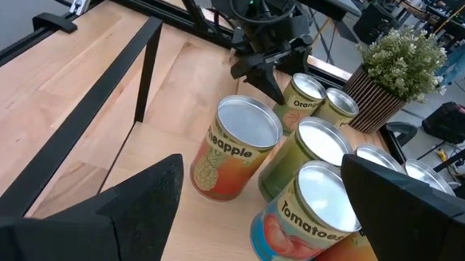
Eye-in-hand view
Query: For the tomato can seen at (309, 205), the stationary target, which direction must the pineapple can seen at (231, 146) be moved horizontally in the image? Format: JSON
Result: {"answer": "right"}
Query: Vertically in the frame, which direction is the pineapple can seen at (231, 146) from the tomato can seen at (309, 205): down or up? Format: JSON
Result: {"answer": "up"}
